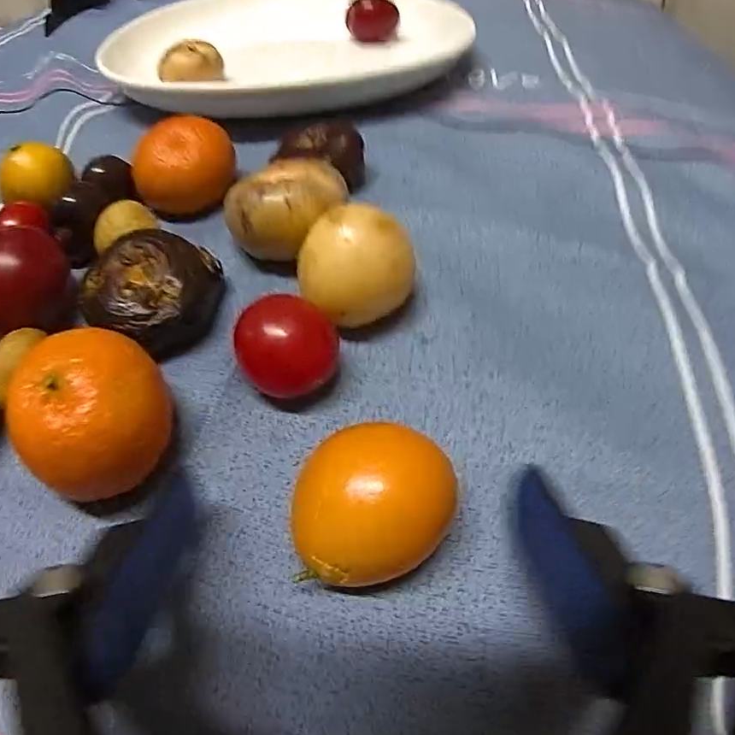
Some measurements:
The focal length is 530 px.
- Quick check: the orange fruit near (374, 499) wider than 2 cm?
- yes
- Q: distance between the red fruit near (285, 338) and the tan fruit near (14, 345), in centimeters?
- about 8.6 cm
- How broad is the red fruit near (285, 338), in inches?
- about 1.1 in
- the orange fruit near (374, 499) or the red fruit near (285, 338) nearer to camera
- the orange fruit
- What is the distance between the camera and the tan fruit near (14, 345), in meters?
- about 0.136 m
